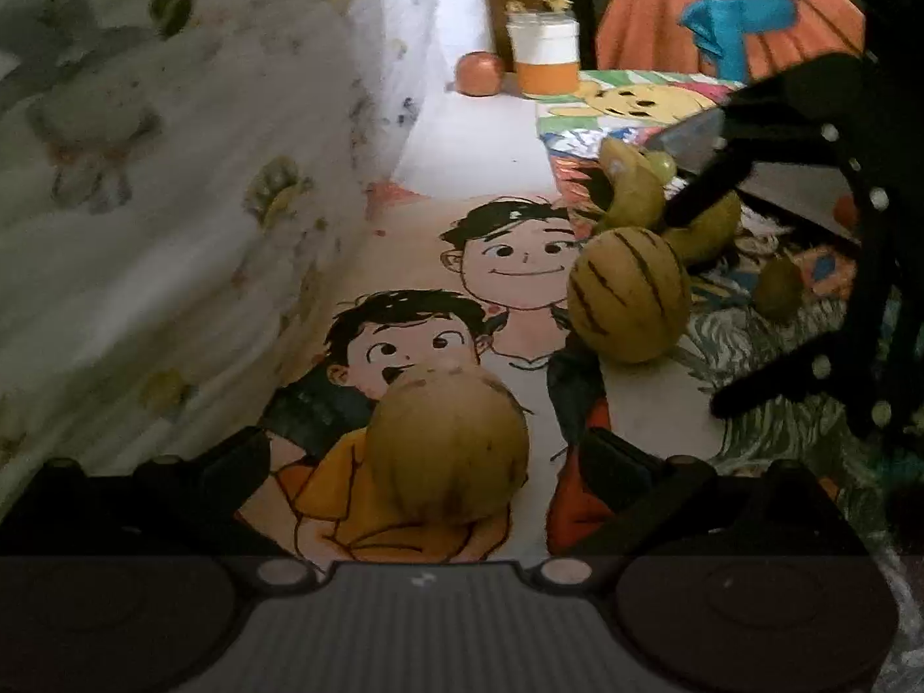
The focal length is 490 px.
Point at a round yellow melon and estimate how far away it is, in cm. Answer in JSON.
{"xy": [446, 437], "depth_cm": 12.3}
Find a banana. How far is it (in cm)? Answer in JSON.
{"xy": [697, 242], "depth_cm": 21.0}
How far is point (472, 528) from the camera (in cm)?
14.0
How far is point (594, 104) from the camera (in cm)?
47.6
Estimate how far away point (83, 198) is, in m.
0.085
